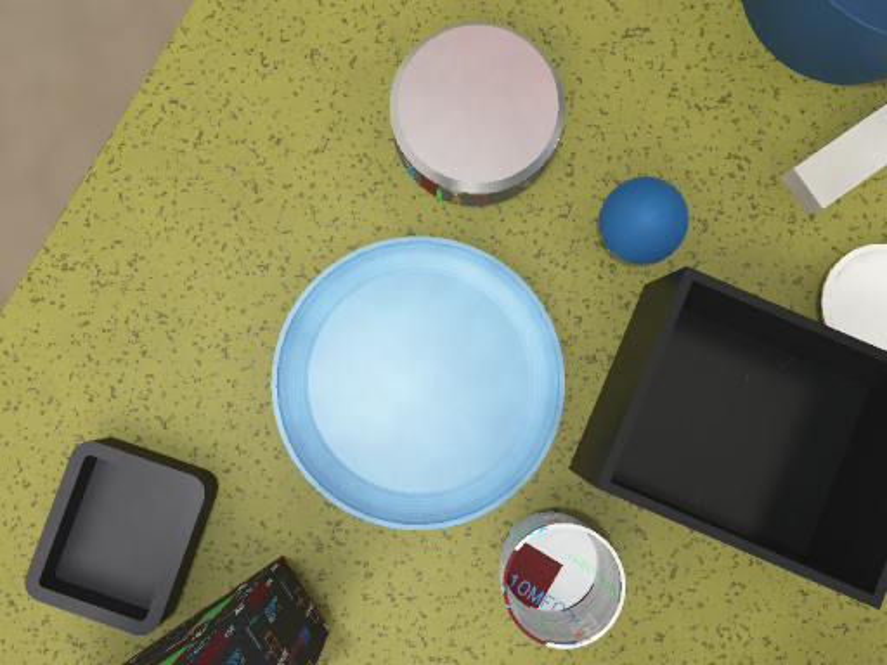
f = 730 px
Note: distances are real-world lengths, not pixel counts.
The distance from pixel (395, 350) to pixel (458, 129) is 11.3 cm.
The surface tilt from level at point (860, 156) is 0 degrees.
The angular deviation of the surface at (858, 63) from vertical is 5 degrees.
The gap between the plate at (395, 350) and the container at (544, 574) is 1.3 cm.
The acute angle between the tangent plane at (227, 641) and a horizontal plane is 90 degrees.
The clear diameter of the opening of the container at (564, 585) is 5.1 cm.
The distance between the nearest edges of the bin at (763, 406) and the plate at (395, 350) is 1.5 cm.
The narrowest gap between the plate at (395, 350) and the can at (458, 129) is 2.0 cm.
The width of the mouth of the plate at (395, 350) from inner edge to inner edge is 14.1 cm.
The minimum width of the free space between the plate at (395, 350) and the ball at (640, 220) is 4.2 cm.
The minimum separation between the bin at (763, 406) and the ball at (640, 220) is 0.8 cm.
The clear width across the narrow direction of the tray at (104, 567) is 5.4 cm.
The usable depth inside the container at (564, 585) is 4.0 cm.
